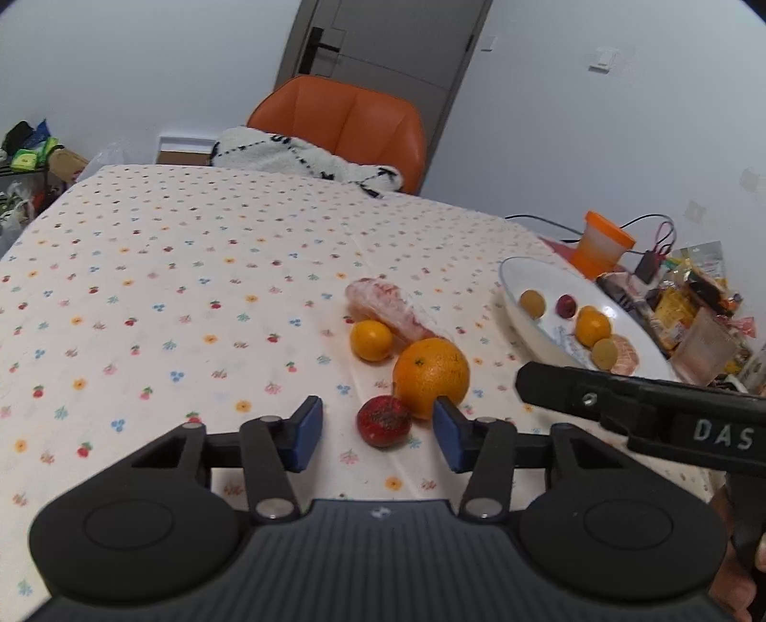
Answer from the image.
> Give an estimate of the distance between the peeled pomelo wedge at column 390, row 314 and the table at column 144, row 287. Answer in inches.
~6.4in
> Would the small red fruit at column 384, row 421 make it through a 0.5in-wide passage?
no
> depth from camera for the peeled pomelo wedge at column 390, row 314
Answer in inches.
~8.0in
